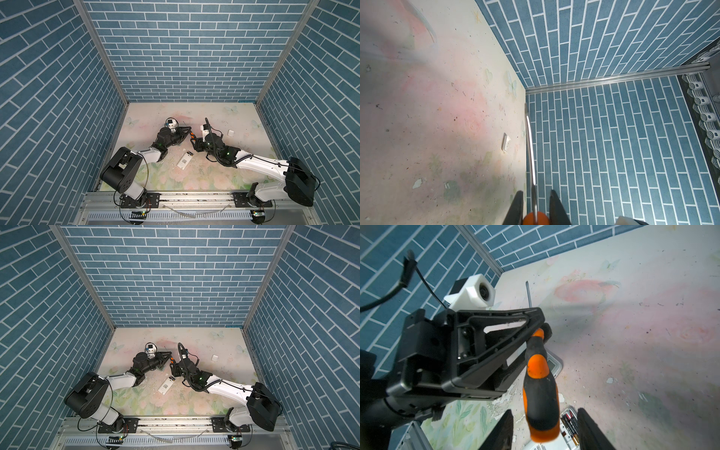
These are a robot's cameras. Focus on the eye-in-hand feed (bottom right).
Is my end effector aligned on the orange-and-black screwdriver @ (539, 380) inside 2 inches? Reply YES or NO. YES
